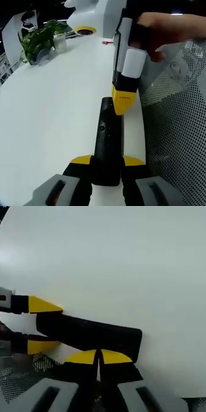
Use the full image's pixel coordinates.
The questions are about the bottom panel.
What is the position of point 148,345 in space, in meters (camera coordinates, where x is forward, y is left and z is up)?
(0.124, -0.049, -0.040)

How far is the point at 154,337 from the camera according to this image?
122 millimetres

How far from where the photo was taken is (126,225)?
0.14 m

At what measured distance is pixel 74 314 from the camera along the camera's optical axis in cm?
16.2

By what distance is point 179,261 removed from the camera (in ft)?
0.36

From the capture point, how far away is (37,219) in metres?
0.22

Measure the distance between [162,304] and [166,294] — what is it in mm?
11

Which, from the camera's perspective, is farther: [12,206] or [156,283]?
[12,206]

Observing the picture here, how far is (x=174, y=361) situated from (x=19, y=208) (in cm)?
68.8

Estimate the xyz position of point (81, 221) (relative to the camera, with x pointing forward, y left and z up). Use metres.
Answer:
(0.164, 0.034, 0.139)

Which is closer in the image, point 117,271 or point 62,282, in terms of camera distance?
point 117,271

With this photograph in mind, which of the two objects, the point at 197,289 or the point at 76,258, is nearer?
the point at 197,289

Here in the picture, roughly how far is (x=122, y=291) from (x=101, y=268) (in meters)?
0.04

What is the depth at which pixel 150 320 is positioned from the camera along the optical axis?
0.12 metres

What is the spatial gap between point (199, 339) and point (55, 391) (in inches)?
5.33

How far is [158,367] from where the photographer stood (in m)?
0.12

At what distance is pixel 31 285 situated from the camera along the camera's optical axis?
20.5 centimetres
